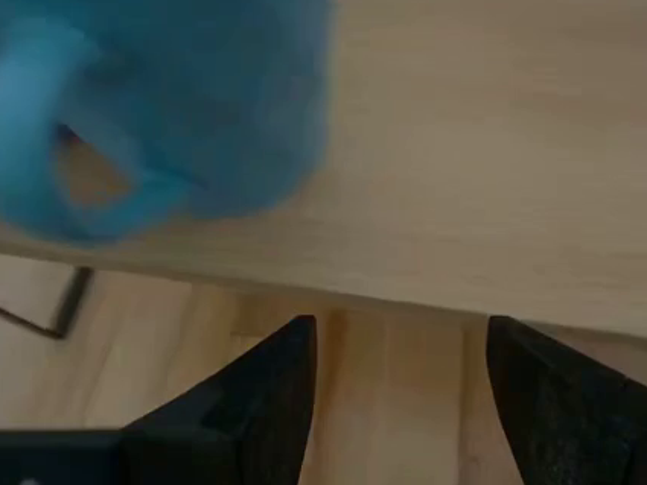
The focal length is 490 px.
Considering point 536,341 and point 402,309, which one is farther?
point 402,309

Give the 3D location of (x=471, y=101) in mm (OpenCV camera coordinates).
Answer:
(56, -53, 183)

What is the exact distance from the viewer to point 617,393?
0.066 meters

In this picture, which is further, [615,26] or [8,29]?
[615,26]

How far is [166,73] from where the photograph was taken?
10.3 centimetres

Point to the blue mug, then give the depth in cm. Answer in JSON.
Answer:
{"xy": [149, 102], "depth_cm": 10.9}

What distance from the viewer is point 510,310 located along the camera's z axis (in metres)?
0.146

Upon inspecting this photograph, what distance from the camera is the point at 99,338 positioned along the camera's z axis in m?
0.303

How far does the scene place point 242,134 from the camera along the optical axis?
0.128 m

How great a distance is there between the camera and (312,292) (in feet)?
0.509

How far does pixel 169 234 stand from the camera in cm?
16.4

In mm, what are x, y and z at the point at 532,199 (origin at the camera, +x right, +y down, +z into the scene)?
(71, -14, 162)

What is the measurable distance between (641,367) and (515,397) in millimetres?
244

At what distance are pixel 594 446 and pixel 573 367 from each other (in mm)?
14

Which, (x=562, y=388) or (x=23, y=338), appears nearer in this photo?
(x=562, y=388)

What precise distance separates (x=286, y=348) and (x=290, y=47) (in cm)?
6.9

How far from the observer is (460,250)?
15.6cm
